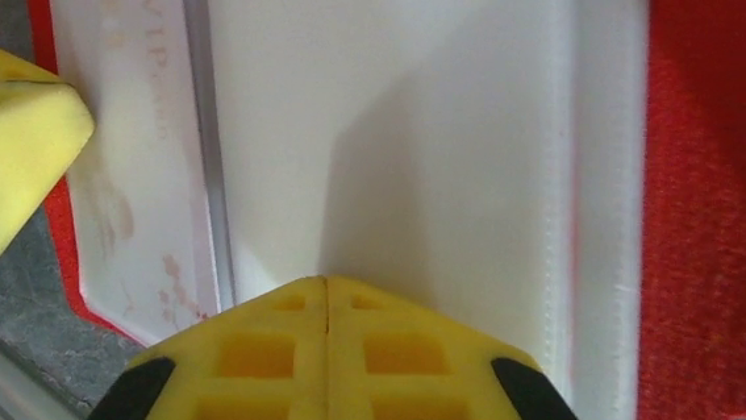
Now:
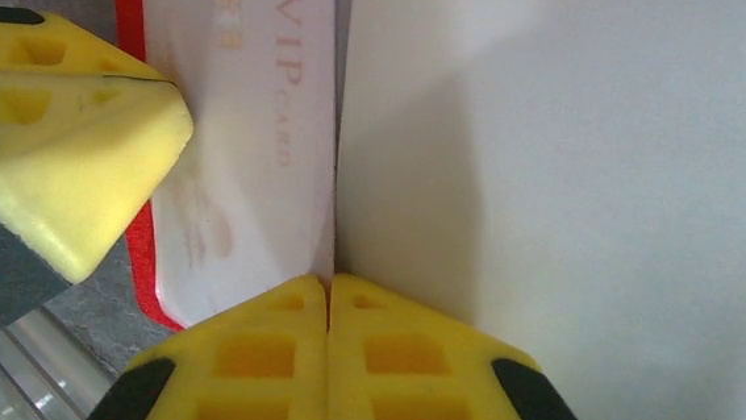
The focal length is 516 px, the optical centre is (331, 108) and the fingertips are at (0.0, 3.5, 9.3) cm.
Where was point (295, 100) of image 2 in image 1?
[164, 80]
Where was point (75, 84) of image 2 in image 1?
out of view
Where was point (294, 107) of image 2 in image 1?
[164, 86]
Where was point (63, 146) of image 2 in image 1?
out of view
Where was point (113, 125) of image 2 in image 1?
[11, 119]
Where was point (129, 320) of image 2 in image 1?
[63, 324]
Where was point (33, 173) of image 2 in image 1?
out of view
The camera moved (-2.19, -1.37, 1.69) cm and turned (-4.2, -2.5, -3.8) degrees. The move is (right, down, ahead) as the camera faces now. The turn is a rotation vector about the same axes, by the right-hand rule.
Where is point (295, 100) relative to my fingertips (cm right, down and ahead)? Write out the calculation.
Match in image 1: (164, 80)
Lens distortion: small
Corrected for the turn = (164, 80) rotated by (4.2, 2.5, 3.8) degrees = (191, 32)
Shift in x = 191 − 295 = -104 px
Pixels from centre = 191 − 331 = -140 px
Depth = (focal length × move right − pixels from centre × move ahead) ÷ shift = (516 × (-2.19) − (-140) × 1.69) ÷ (-104) = (-1130.04 − (-236.6)) ÷ (-104) = -893.44 ÷ (-104) = 8.6 cm
Right of the camera = (x − centre x) × depth ÷ focal length = (295 − 331) × 8.6 ÷ 516 = -0.6 cm
Down from the camera = (y − centre y) × depth ÷ focal length = (100 − 108) × 8.6 ÷ 516 = -0.1 cm
Offset = (right, down, depth) − fingertips = (-0.6, -0.1, 8.6) − (0.0, 3.5, 9.3) = (-0.6, -3.6, -0.7) cm
Is that point where the fingertips would close? no
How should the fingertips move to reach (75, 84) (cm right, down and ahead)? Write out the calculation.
Match in image 1: out of view, so can't triangulate
Estimated depth ≈ 9.7 cm
Right of the camera = (x − centre x) × depth ÷ focal length = (75 − 331) × 9.7 ÷ 516 = -4.8 cm
Down from the camera = (y − centre y) × depth ÷ focal length = (84 − 108) × 9.7 ÷ 516 = -0.5 cm
Offset = (right, down, depth) − fingertips = (-4.8, -0.5, 9.7) − (0.0, 3.5, 9.3) = (-4.8, -4.0, 0.4) cm
Is that point where the fingertips would close? no
